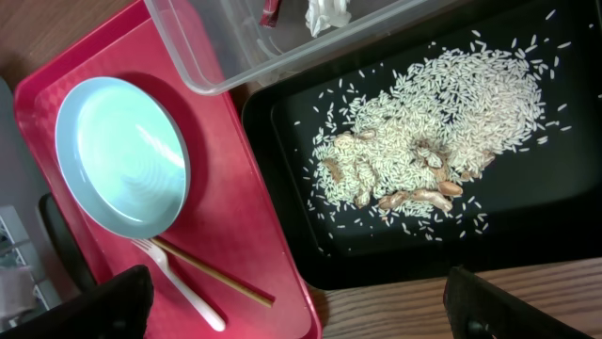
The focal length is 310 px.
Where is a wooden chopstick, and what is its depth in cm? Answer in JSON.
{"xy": [157, 241], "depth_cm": 37.1}
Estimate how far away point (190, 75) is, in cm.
19.2
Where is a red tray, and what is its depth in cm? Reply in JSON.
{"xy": [227, 231], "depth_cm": 34.1}
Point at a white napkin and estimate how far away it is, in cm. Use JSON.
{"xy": [326, 14], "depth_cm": 22.4}
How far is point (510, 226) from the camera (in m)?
0.250
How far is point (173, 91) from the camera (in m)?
0.315
